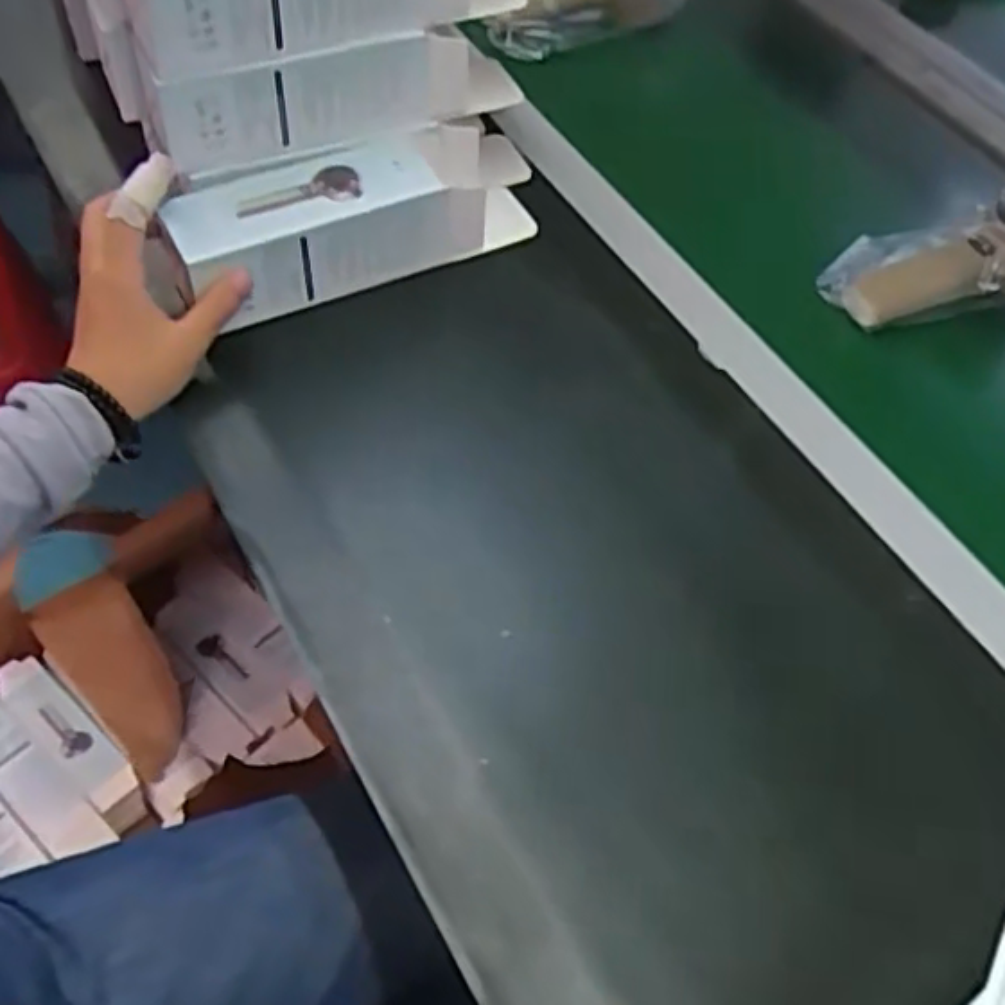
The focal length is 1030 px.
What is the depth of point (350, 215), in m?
0.611
